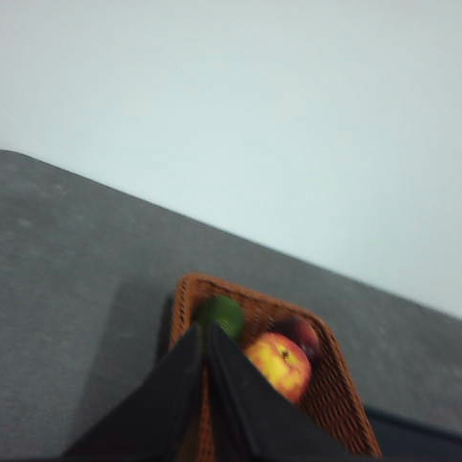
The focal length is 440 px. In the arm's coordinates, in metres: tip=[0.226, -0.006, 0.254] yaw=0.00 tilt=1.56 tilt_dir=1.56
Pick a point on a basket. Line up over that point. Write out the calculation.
Basket: pixel (328, 395)
Spot straight below the gripper: below the picture
Offset right in the picture: about 0.207 m
Offset up in the picture: about 0.250 m
Picture right, in the arm's axes = (cos(yaw), sin(yaw)) = (cos(0.00), sin(0.00)) = (1.000, 0.000)
Picture up, in the arm's axes = (-sin(yaw), cos(yaw)) = (0.000, 1.000)
Move = offset right * picture right + offset up * picture up = 0.207 * (1.000, 0.000) + 0.250 * (0.000, 1.000) = (0.207, 0.250) m
Goal = tip + move = (0.226, -0.006) + (0.207, 0.250) = (0.433, 0.244) m
Distance to move = sqrt(0.207^2 + 0.250^2) = 0.325 m
Already lined up (within 0.02 m)? 0.325 >= 0.02, so no
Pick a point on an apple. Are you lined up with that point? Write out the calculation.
Apple: pixel (280, 364)
Spot straight below the gripper: below the picture
Offset right in the picture: about 0.132 m
Offset up in the picture: about 0.222 m
Picture right, in the arm's axes = (cos(yaw), sin(yaw)) = (cos(0.00), sin(0.00)) = (1.000, 0.000)
Picture up, in the arm's axes = (-sin(yaw), cos(yaw)) = (0.000, 1.000)
Move = offset right * picture right + offset up * picture up = 0.132 * (1.000, 0.000) + 0.222 * (0.000, 1.000) = (0.132, 0.222) m
Goal = tip + move = (0.226, -0.006) + (0.132, 0.222) = (0.358, 0.216) m
Distance to move = sqrt(0.132^2 + 0.222^2) = 0.258 m
Lined up (within 0.02 m)? 0.258 >= 0.02, so no
